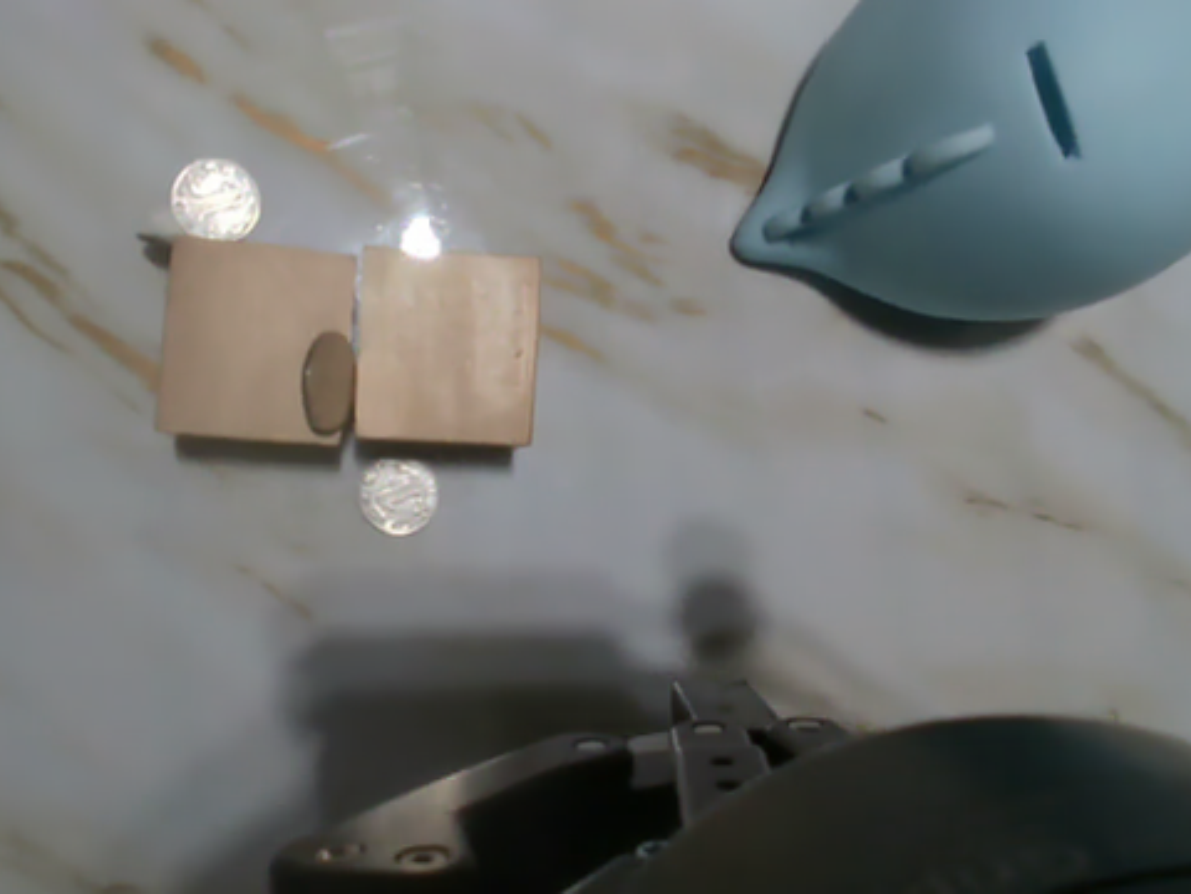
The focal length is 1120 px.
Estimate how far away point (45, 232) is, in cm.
32.6
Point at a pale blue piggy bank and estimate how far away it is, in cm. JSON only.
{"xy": [1006, 150], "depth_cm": 26.9}
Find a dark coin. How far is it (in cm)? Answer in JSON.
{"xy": [326, 386], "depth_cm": 28.3}
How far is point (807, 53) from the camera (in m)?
0.360
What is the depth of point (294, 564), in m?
0.335
